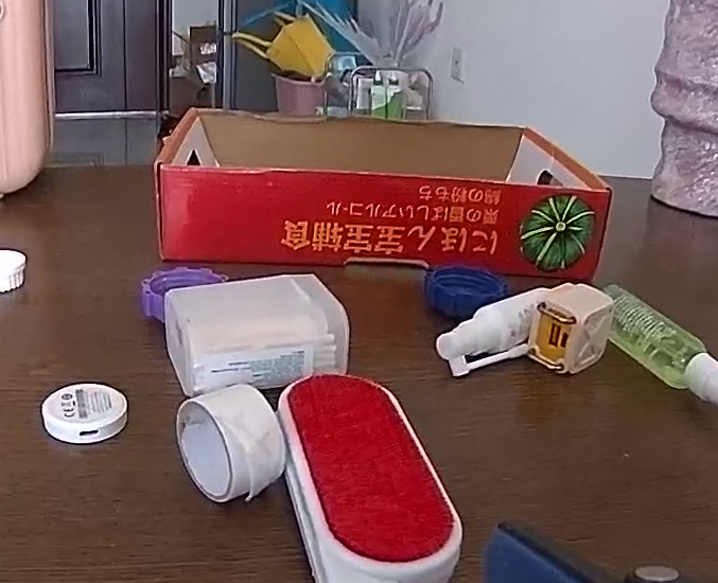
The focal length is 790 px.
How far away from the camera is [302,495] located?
28.9 centimetres

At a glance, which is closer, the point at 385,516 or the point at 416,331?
the point at 385,516

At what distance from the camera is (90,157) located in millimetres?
3765

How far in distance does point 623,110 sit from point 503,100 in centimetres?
53.1

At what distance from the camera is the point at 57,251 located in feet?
1.81

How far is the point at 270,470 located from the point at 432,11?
220.3 centimetres

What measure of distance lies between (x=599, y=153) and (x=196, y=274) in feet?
3.70

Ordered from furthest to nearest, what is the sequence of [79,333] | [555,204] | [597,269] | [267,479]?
[597,269] > [555,204] > [79,333] > [267,479]

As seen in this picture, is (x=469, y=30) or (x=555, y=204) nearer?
(x=555, y=204)

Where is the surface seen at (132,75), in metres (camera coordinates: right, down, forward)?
(-1.381, -1.363, 4.683)

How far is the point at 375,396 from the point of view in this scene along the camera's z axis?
350mm

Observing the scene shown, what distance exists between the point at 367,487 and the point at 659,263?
44.9 centimetres

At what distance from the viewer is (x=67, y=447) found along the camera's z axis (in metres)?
0.34

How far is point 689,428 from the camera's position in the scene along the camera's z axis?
397 millimetres

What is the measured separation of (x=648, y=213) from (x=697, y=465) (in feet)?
1.53

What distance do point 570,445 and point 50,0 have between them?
565mm

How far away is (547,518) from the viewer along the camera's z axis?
321 mm

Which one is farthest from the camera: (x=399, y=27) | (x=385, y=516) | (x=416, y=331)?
(x=399, y=27)

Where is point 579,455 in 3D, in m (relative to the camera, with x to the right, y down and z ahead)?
(0.108, 0.077, 0.369)

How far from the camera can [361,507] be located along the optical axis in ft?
0.91

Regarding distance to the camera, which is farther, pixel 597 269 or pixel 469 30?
pixel 469 30

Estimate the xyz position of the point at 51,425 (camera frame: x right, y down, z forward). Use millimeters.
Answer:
(-140, 61, 340)

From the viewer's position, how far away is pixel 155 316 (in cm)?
45.2
